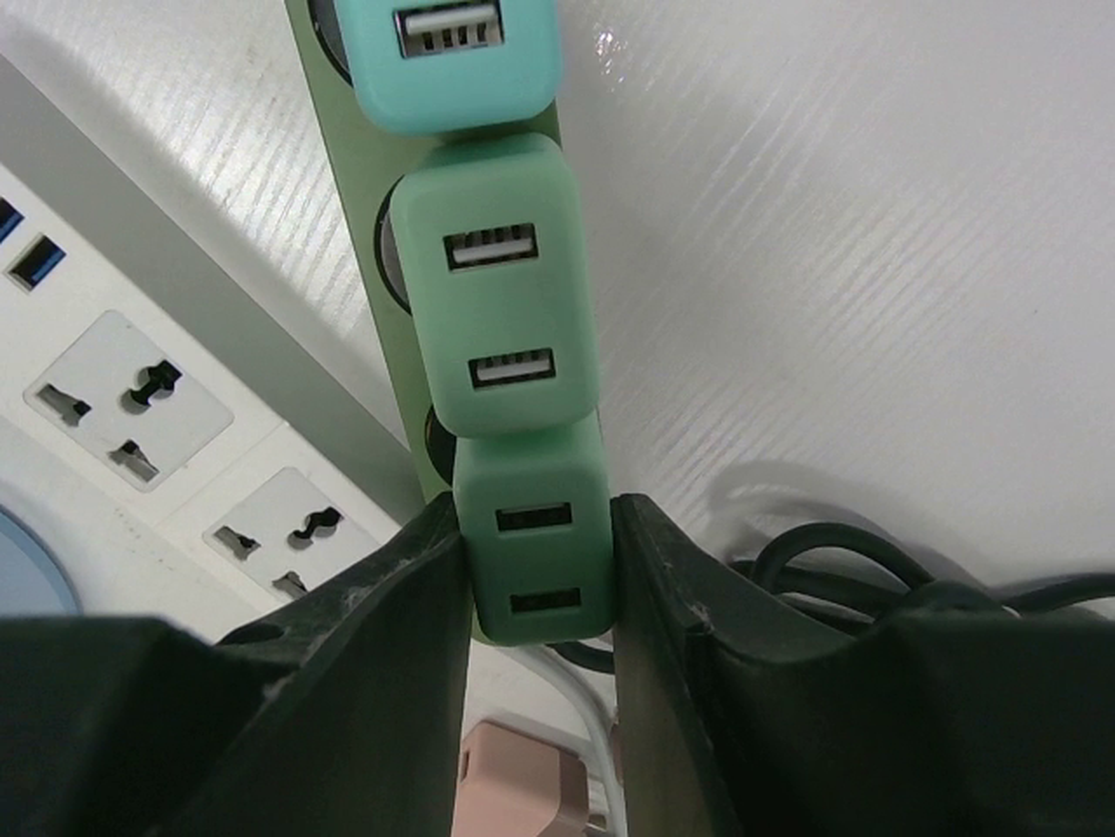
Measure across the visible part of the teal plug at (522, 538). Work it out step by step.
True size ≈ 2.4 cm
Endpoints: (469, 549), (610, 522)
Apparent size = √((610 - 469)² + (549 - 522)²) = 144 px
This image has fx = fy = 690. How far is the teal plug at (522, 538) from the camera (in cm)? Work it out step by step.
Distance from the camera = focal length · true size / apparent size = 690 · 2.4 / 144 = 11.5 cm
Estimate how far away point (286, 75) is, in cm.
14.6
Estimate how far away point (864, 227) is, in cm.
16.6
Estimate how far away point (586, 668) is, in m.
0.217
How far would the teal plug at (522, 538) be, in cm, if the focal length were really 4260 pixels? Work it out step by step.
Distance from the camera = focal length · true size / apparent size = 4260 · 2.4 / 144 = 71.0 cm
